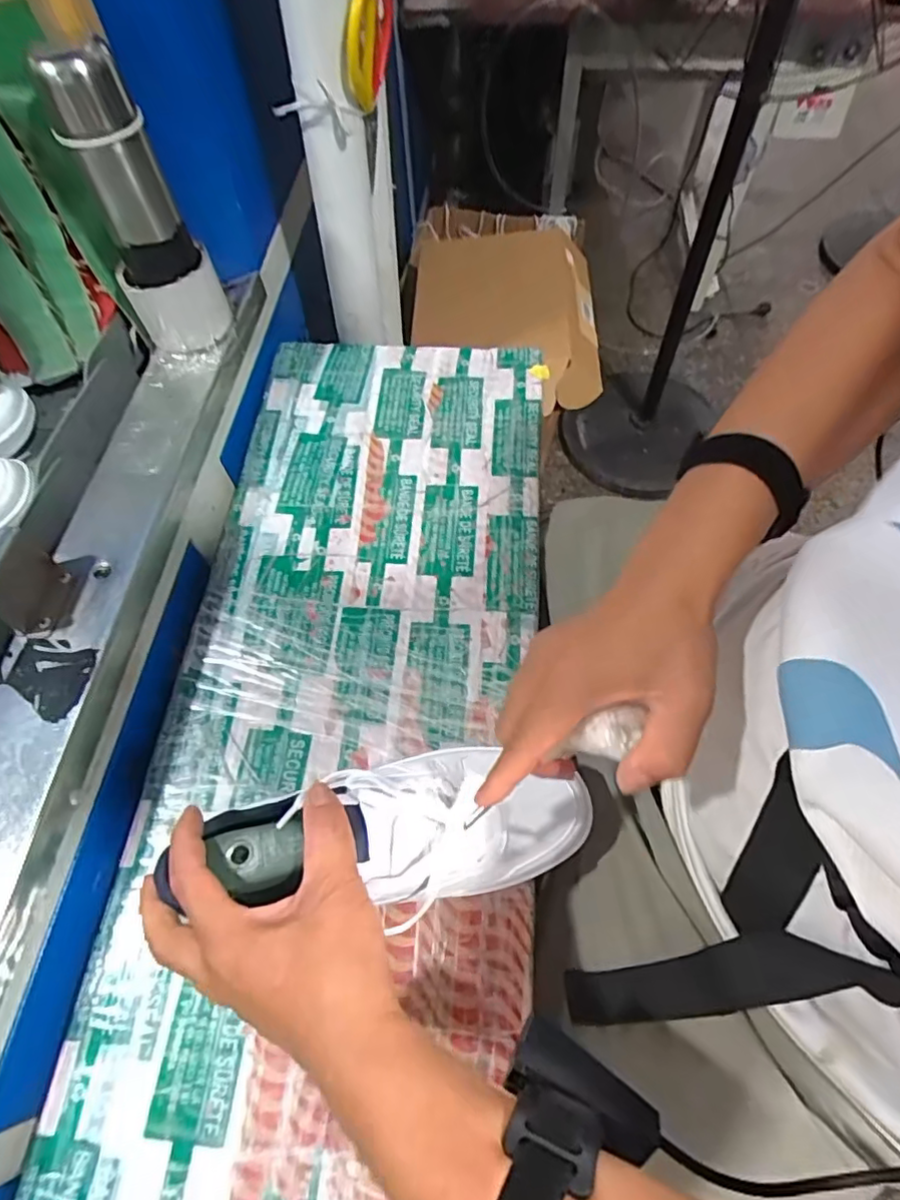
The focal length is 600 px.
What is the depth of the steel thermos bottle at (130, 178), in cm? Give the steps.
Edge pixels: (59, 48), (201, 352)
True span: about 30.1 cm
Apparent span = sqrt((201 - 59)^2 + (352 - 48)^2) = 336 px
Depth = focal length * true span / apparent span = 600 * 30.1 / 336 = 53.8 cm
